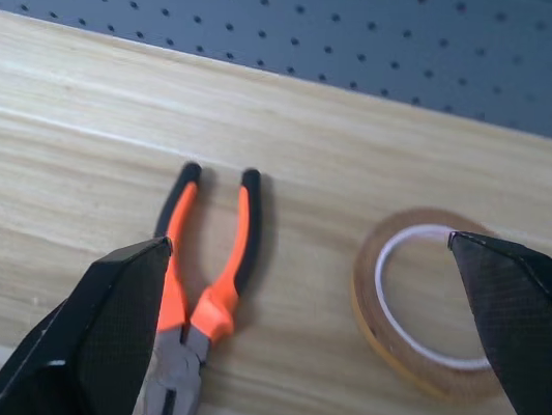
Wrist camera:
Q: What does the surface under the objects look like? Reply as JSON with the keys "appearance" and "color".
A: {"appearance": "wood grain", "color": "light tan"}
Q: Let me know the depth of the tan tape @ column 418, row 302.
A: 22.4 cm.
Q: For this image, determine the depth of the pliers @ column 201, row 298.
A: 19.2 cm.
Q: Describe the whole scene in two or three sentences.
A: A pair of pliers with orange and black handles and a roll of brown tape lie on a light wood-grain surface. A dark grey panel with rows of small holes runs along the top of the view. Two dark gripper fingers reach in from the lower left and right, partly covering the objects.
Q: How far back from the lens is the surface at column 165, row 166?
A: 25.5 cm.
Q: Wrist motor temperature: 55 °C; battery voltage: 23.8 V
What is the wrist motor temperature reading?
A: 55 °C
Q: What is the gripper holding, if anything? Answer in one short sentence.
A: The gripper's jaws are open and there is nothing held between them.
